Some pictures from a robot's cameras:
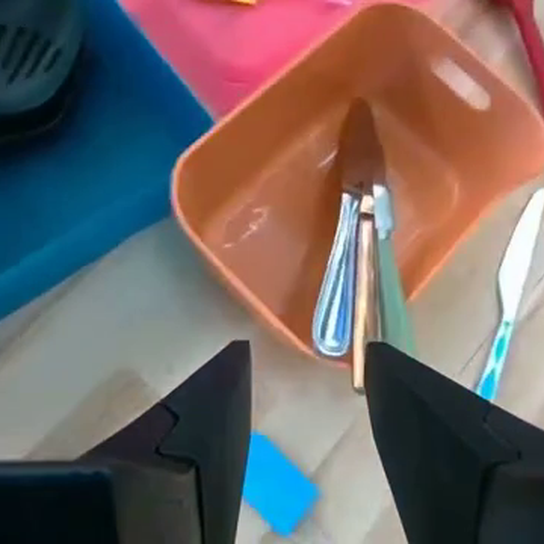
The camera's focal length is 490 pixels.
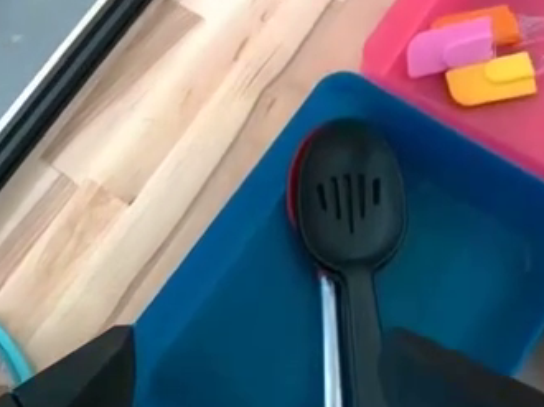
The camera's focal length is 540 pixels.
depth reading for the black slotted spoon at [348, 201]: 0.35 meters
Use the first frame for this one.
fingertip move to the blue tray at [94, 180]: 0.12 meters to the left, 0.01 meters up and 0.23 meters forward
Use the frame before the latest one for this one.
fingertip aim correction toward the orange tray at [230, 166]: 0.03 meters to the left and 0.02 meters up
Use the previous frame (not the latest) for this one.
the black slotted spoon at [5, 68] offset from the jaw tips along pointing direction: 0.22 meters
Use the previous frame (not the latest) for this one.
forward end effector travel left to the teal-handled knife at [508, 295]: 0.23 meters
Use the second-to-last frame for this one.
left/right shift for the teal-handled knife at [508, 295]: 0.16 meters to the right
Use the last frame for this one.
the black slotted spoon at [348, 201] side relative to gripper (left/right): Right
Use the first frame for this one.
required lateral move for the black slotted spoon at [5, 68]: Left
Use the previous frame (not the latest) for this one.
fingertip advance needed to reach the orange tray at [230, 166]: 0.21 meters
